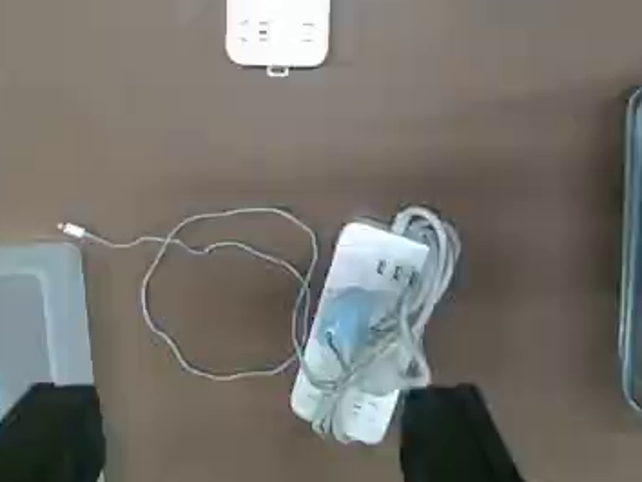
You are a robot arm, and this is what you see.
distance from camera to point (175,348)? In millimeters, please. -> approx. 639 millimeters
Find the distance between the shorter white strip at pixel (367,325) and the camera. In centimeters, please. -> approx. 57.9 centimeters
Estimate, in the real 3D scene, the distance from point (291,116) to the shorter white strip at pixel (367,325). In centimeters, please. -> approx. 18.2 centimeters
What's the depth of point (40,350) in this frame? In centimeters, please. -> approx. 63.9 centimeters
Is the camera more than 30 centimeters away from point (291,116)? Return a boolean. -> true
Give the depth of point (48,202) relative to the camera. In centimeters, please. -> approx. 60.0 centimeters
